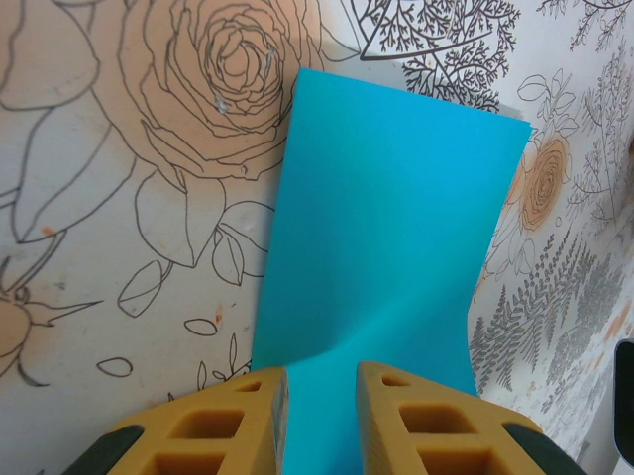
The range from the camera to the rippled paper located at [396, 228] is 102 millimetres.
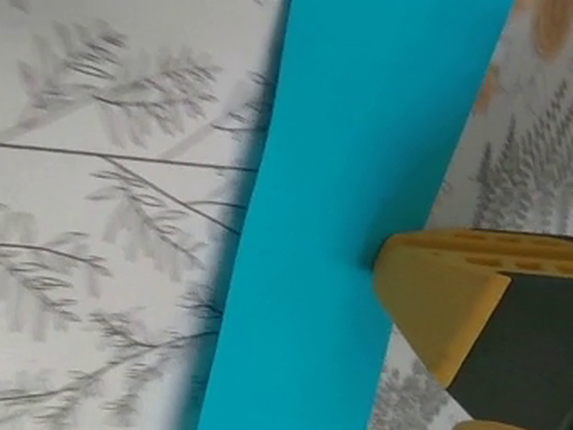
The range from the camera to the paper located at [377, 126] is 200 millimetres.
